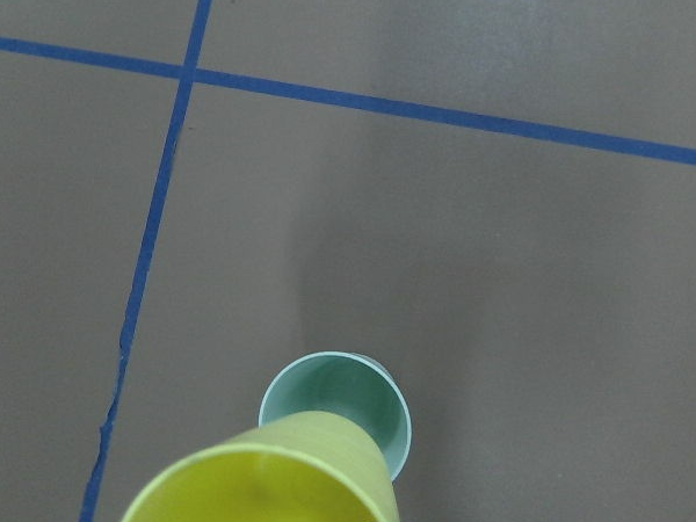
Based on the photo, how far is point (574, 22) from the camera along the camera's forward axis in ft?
1.15

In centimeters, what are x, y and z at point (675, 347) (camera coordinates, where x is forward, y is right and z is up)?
(32.9, 20.4, -5.4)

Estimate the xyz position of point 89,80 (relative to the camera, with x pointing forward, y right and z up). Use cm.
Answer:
(39.0, -18.7, 13.1)

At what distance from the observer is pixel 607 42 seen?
1.136 feet

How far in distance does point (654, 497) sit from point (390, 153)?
0.895ft

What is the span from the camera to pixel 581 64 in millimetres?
347

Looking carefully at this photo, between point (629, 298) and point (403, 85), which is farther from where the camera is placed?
point (403, 85)

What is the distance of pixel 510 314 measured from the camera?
343mm

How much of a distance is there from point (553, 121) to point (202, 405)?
0.30m

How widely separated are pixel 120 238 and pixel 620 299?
33.8cm

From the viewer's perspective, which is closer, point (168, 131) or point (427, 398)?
point (427, 398)

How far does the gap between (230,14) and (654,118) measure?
29.5 cm

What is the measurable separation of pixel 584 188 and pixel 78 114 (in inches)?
13.96

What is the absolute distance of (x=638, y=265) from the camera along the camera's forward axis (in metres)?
0.34

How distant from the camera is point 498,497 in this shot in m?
0.34

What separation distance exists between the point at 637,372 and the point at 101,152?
0.39m

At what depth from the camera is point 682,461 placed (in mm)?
325

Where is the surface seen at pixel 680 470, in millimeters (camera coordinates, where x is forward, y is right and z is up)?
(325, 205, -129)

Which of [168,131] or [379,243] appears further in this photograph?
[168,131]

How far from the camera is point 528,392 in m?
0.34

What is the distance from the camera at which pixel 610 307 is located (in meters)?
0.34
